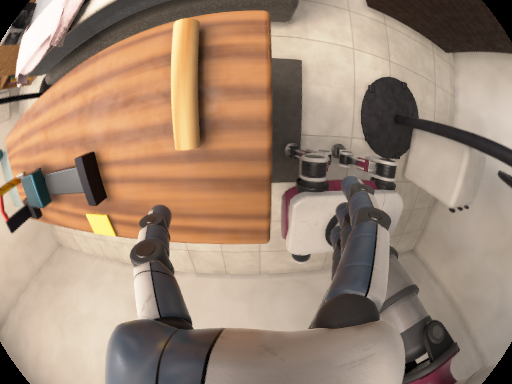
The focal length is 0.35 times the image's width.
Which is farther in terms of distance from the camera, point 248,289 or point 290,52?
point 248,289

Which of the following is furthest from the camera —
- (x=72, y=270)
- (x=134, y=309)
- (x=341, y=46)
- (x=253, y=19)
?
(x=72, y=270)

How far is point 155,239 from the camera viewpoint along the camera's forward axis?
0.090m

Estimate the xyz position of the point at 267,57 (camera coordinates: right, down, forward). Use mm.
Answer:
(15, -181, 193)

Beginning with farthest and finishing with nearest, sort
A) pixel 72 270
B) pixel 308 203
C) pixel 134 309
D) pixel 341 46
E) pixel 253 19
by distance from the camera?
pixel 72 270 > pixel 134 309 > pixel 341 46 > pixel 308 203 > pixel 253 19

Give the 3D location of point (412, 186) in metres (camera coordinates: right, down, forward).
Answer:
(1.379, -0.048, 1.149)

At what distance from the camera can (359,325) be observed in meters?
0.028

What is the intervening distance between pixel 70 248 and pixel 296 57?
3.382 m

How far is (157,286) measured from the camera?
0.061m

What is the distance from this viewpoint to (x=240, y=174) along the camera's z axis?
0.874 ft

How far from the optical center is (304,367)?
0.062ft

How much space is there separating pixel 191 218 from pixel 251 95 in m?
0.223

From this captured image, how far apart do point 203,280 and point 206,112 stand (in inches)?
61.62

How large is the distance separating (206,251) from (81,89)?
54.41 inches

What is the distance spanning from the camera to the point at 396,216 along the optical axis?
1.929ft

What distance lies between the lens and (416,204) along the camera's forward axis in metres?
1.235

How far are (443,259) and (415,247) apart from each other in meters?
0.471

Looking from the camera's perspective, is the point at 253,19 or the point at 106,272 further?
the point at 106,272

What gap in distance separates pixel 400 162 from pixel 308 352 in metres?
1.540

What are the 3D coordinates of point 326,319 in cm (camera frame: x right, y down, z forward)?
(1.8, 3.2, 3.5)

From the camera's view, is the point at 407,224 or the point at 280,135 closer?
the point at 280,135

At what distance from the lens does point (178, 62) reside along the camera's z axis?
162mm

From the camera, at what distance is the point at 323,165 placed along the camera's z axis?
554 millimetres
